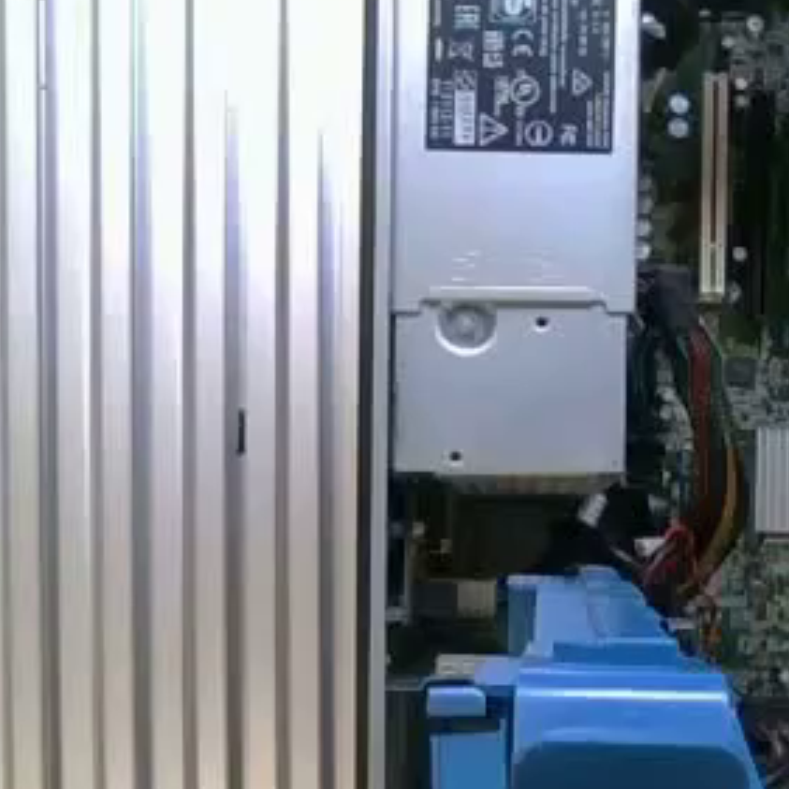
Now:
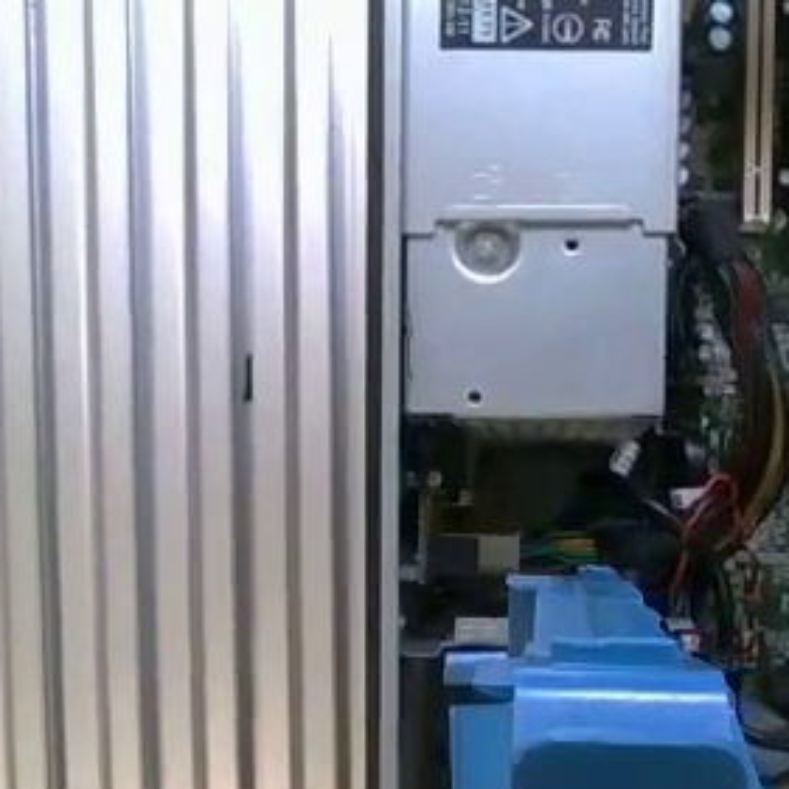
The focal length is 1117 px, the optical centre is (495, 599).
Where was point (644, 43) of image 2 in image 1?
[606, 147]
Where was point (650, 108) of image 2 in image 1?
[612, 203]
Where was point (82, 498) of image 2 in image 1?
[83, 544]
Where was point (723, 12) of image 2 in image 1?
[680, 105]
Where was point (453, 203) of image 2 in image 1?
[436, 285]
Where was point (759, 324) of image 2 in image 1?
[714, 387]
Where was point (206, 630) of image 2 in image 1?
[198, 669]
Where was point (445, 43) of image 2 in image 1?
[429, 145]
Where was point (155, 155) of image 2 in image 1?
[156, 227]
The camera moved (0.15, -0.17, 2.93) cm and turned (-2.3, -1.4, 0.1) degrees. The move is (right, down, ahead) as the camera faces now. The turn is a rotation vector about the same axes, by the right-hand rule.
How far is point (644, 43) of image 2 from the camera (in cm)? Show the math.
Match in image 1: (606, 147)
Lens distortion: small
With the camera's turn undone = (606, 147) rotated by (2.3, 1.4, -0.1) degrees = (635, 92)
Disparity in y = 92 - 43 = 49 px
Pixels from centre = 92 - 599 = -507 px
Depth = (focal length * move down - pixels from centre * move ahead) / disparity = (1117 * (-0.17) - (-507) * 2.93) / 49 = (-189.89 - (-1485.51)) / 49 = 1295.62 / 49 = 26.4 cm
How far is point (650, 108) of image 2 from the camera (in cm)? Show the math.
Match in image 1: (612, 203)
Lens distortion: small
With the camera's turn undone = (612, 203) rotated by (2.3, 1.4, -0.1) degrees = (641, 150)
Disparity in y = 150 - 108 = 42 px
Pixels from centre = 150 - 599 = -449 px
Depth = (focal length * move down - pixels from centre * move ahead) / disparity = (1117 * (-0.17) - (-449) * 2.93) / 42 = (-189.89 - (-1315.57)) / 42 = 1125.68 / 42 = 26.8 cm
